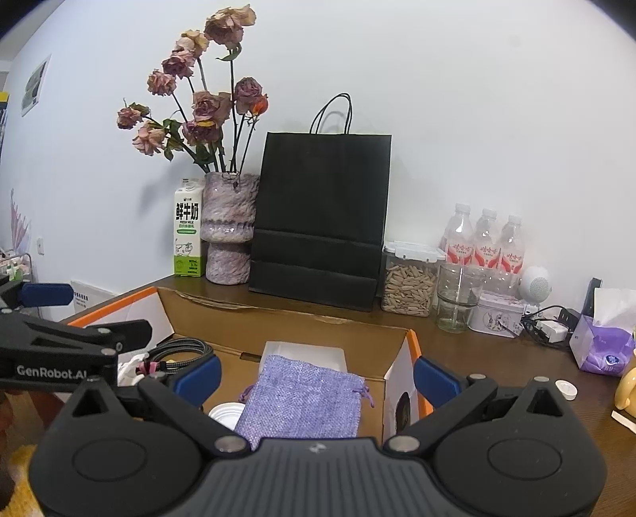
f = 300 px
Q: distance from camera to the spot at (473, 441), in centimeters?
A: I'd estimate 5 centimeters.
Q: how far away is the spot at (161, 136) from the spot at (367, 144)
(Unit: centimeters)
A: Just about 41 centimeters.
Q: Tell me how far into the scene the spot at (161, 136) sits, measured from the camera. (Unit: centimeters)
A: It's 48 centimeters away.
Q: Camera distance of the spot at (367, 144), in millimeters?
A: The depth is 479 millimeters.
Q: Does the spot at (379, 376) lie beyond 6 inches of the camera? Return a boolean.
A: True
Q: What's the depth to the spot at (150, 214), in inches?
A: It's 30 inches away.
